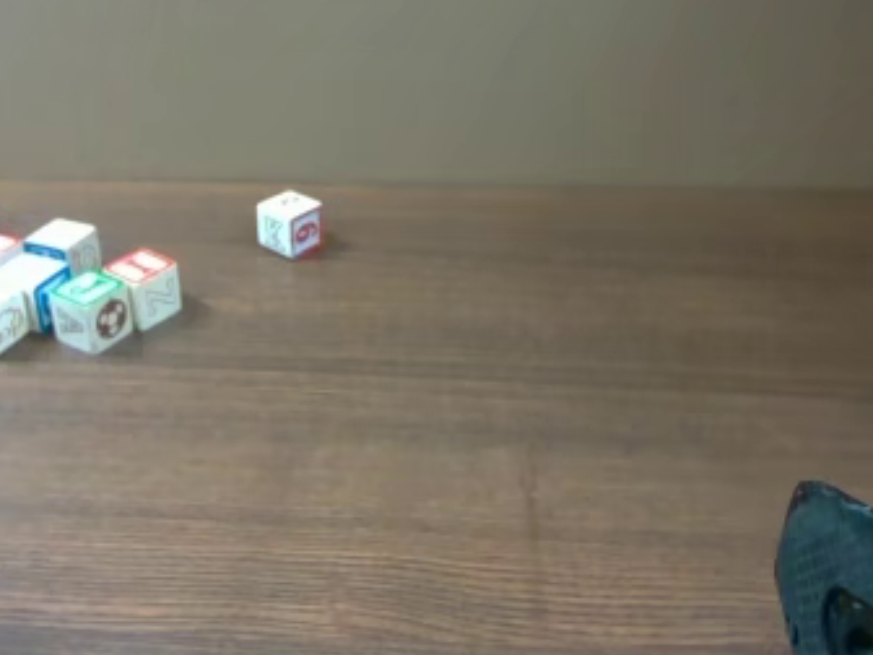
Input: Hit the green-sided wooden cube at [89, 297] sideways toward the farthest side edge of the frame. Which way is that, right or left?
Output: right
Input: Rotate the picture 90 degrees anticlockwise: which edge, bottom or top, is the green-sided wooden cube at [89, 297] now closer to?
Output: bottom
